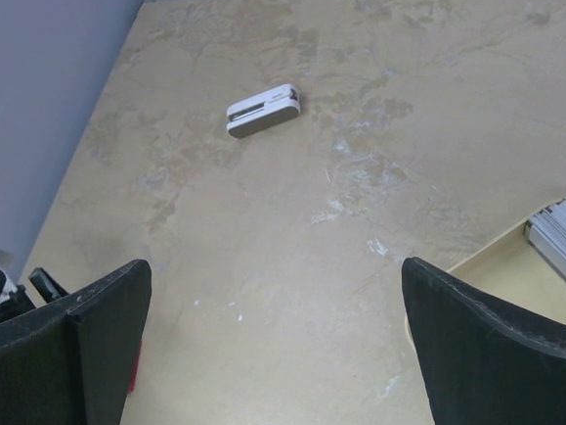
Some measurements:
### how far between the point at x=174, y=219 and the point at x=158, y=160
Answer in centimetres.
Best guess: 11.5 cm.

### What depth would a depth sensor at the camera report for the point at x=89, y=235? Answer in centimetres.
The depth is 68.7 cm.

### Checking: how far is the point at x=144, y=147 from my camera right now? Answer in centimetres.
The camera is 68.8 cm from the point at x=144, y=147.

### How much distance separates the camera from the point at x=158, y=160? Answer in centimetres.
About 66.0 cm from the camera.

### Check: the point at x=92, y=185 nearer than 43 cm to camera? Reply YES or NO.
NO

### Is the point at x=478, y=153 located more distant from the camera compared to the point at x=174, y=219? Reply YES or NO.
NO

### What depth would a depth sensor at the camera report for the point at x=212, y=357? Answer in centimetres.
Somewhere near 50.2 cm.

